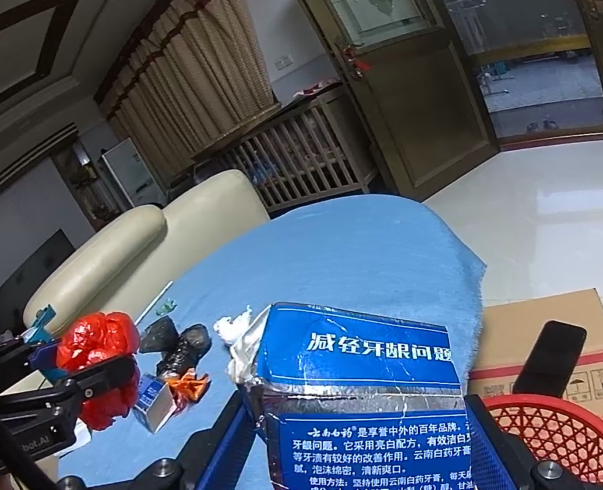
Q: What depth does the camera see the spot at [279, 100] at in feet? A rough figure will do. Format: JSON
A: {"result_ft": 10}
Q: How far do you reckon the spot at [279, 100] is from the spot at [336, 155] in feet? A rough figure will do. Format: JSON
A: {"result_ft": 4}
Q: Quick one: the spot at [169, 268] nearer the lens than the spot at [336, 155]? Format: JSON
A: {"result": true}
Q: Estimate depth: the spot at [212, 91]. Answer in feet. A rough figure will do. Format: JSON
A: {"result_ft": 11}
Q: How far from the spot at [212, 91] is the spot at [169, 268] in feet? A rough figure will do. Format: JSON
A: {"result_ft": 9}
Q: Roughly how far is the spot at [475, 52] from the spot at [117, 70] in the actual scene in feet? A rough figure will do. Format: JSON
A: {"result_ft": 13}
